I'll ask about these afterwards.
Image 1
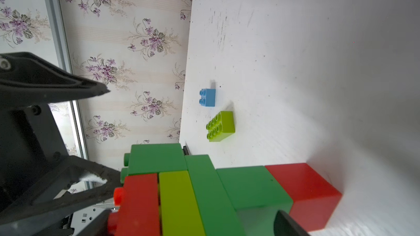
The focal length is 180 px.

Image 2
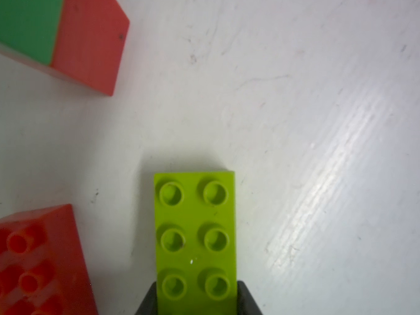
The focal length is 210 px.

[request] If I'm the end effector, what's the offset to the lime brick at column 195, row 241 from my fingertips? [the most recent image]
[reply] left: 0.1 in, up: 1.1 in, back: 0.0 in
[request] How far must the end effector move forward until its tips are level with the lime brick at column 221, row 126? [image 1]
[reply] about 6.2 in
